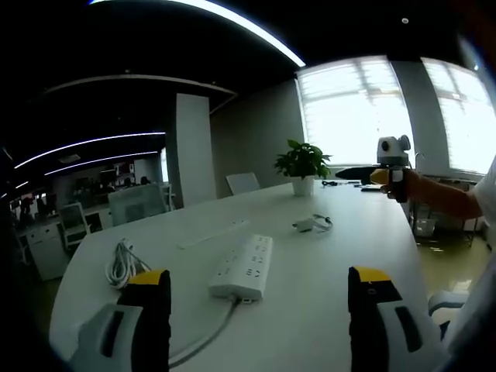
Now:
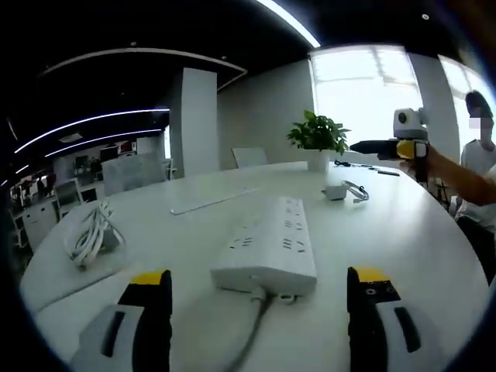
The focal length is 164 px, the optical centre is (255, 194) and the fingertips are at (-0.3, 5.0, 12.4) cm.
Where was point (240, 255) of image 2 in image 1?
[222, 278]
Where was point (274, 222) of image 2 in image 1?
[245, 257]
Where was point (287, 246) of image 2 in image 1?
[249, 274]
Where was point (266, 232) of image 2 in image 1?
[238, 265]
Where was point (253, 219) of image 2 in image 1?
[233, 255]
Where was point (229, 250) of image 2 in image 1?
[217, 276]
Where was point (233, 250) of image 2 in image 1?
[219, 276]
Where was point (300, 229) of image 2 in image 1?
[260, 261]
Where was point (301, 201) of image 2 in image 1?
[270, 238]
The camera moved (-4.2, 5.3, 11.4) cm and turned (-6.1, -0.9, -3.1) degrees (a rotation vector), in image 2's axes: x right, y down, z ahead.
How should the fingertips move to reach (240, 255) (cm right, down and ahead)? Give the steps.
Same point in image 1: (222, 278)
Lens distortion: too large to triangulate
Depth ~ 13.2 cm
Right of the camera ~ -1.2 cm
Down from the camera ~ 5.1 cm
Offset = (right, down, depth) - fingertips = (-1.2, 5.1, 13.2) - (-0.3, 5.0, 12.4) = (-0.9, 0.1, 0.8) cm
Between the fingers? maybe
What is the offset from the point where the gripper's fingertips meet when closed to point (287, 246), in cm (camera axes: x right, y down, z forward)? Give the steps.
Same point in image 1: (249, 274)
Lens distortion: too large to triangulate
Depth ~ 14.3 cm
Right of the camera ~ 3.0 cm
Down from the camera ~ 4.8 cm
Offset = (right, down, depth) - fingertips = (3.0, 4.8, 14.3) - (-0.3, 5.0, 12.4) = (3.3, -0.2, 1.9) cm
Between the fingers? no
